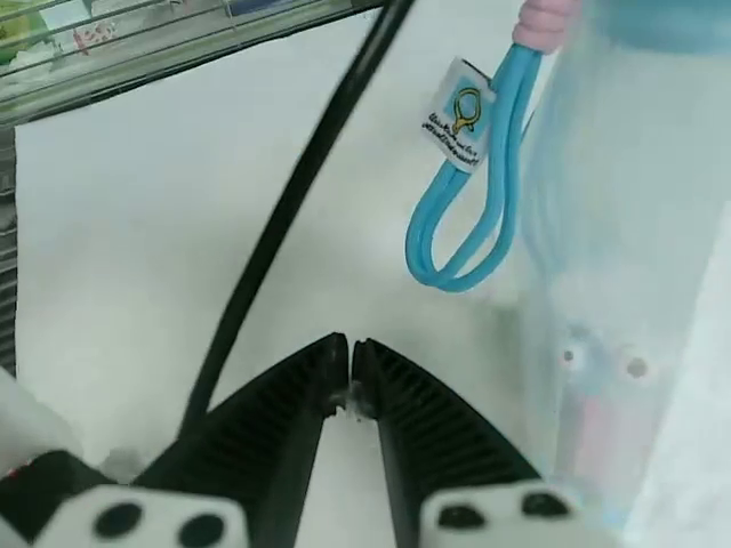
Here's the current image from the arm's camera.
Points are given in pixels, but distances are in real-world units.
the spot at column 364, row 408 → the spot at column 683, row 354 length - 0.208 meters.
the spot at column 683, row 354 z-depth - 0.262 meters.
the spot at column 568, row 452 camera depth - 0.234 meters.
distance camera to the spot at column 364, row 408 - 0.128 meters.
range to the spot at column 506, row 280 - 0.303 meters.
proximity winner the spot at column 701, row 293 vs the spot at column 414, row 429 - The spot at column 414, row 429.
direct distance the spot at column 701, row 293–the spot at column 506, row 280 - 0.104 meters.
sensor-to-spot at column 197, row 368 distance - 0.283 meters.
